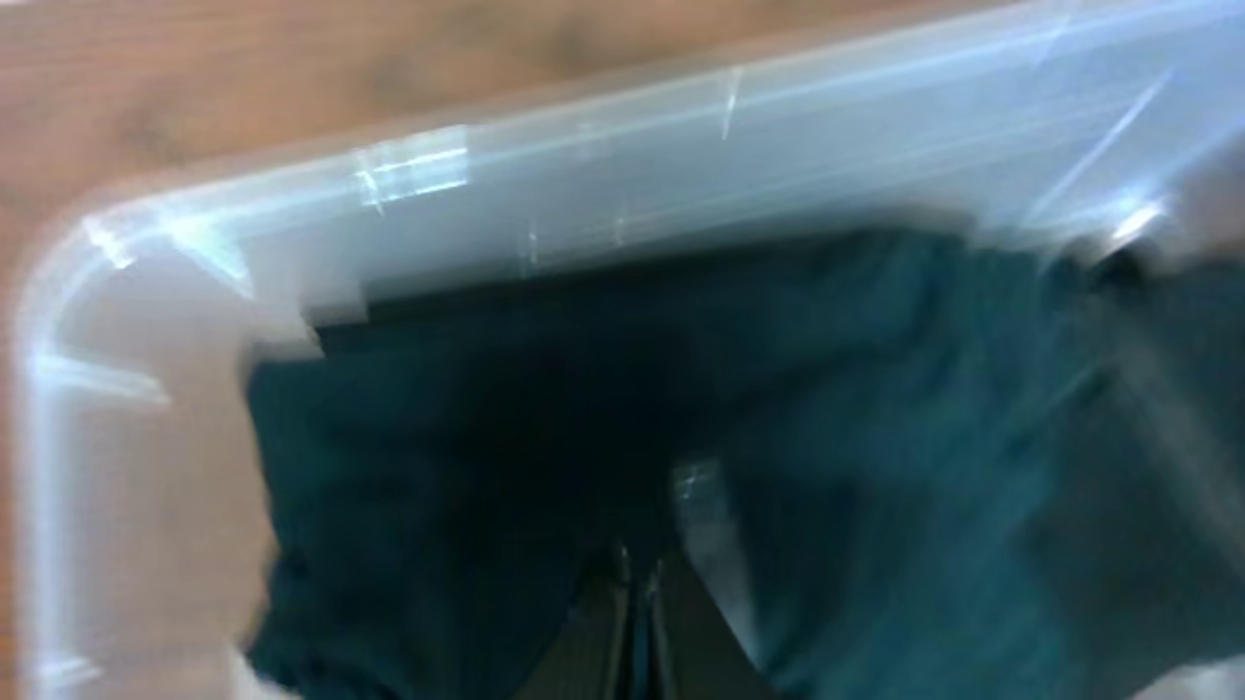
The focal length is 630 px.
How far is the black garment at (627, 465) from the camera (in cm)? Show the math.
Physical size ≈ 23.8 cm
Opposite edges: (265, 465), (1135, 465)
Apparent size = 1135 - 265 = 870 px
Distance = focal length × physical size / apparent size = 630 × 23.8 / 870 = 17.2 cm
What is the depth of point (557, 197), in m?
0.152
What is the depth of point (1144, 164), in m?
0.226
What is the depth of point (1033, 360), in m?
0.181
